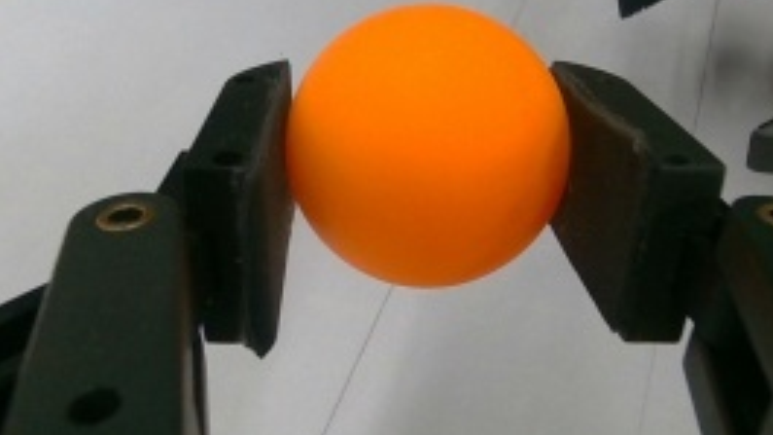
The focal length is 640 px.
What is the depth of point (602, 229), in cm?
7.3
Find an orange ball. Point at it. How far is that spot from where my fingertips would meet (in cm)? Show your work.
Where the fingertips would meet: pixel (406, 142), depth ≈ 10.8 cm
Orange ball: pixel (427, 118), depth ≈ 7.0 cm
Forward = object depth − fingertip depth = 7.0 − 10.8 = -3.8 cm
Right of the fingertips ≈ 0.1 cm
Down from the fingertips ≈ -0.1 cm
Distance = √(forward² + right² + down²) = √((-3.8)² + 0.1² + (-0.1)²) = 3.8 cm
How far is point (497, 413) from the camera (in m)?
0.203
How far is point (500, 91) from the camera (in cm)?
7.3
